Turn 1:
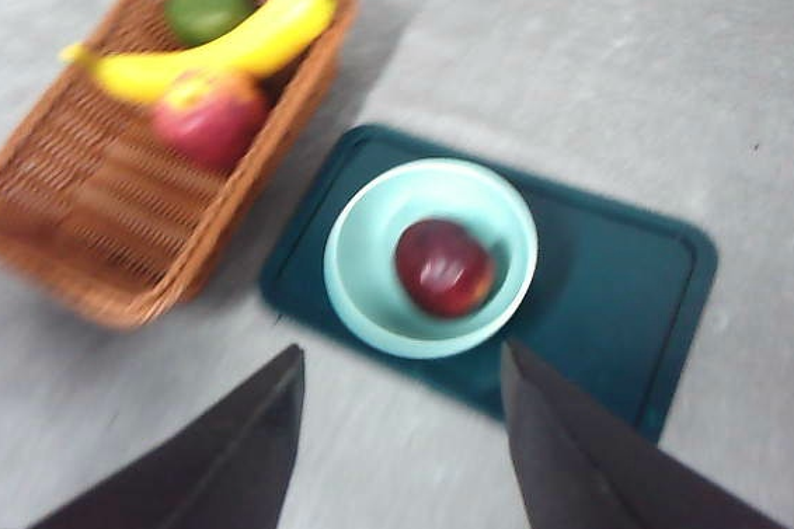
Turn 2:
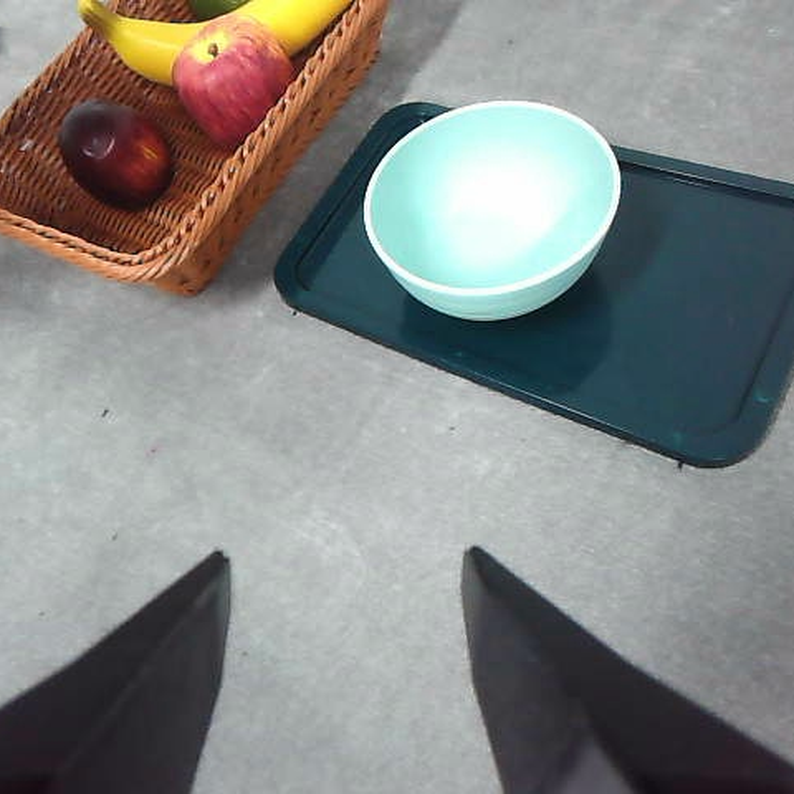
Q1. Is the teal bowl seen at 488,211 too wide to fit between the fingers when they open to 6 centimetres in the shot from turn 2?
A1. Yes.

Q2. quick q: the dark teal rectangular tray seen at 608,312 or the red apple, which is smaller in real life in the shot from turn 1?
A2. The red apple.

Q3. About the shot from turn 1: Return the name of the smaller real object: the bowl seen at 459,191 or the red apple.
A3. The red apple.

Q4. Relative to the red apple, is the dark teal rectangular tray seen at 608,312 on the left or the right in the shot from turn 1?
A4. Right.

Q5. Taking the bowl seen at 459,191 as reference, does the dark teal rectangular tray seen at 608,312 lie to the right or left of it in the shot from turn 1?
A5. Right.

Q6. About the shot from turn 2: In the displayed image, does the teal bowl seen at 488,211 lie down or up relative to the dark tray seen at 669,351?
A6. Up.

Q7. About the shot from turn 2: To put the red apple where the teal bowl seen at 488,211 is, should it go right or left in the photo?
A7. Right.

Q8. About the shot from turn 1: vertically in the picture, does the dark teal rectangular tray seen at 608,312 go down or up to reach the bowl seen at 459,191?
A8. Up.

